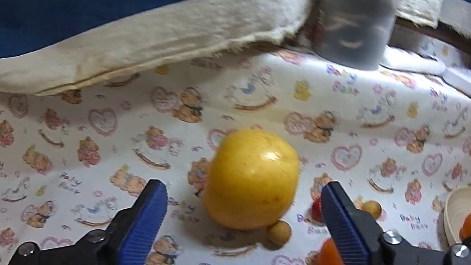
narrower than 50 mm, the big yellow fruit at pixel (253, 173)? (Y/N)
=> N
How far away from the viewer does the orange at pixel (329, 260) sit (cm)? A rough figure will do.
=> ~18 cm
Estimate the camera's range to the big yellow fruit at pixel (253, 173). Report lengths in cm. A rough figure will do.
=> ~19 cm
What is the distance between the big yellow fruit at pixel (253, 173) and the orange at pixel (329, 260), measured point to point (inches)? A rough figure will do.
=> ~4 in
